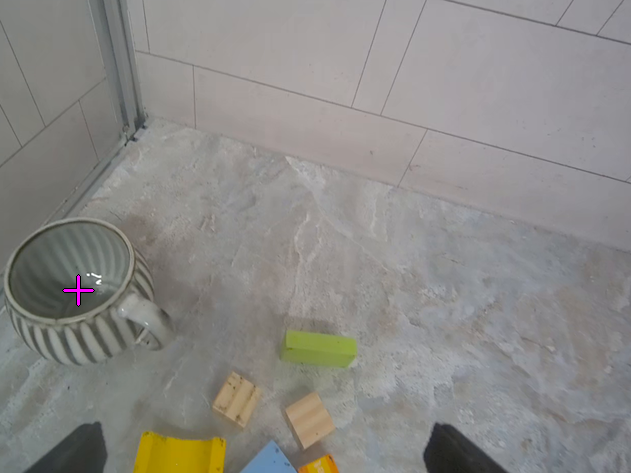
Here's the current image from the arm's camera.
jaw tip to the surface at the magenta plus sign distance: 26.1 centimetres
